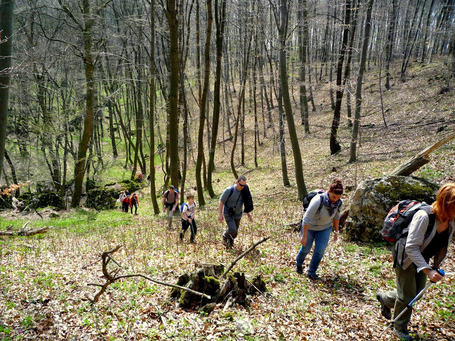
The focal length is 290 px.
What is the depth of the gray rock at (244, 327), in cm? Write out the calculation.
Opposite edges: (235, 326), (252, 326)
Actual span: about 23.2 cm
Apparent span = 252 - 235 = 17 px
Distance = focal length * actual span / apparent span = 290 * 23.2 / 17 = 395.8 cm
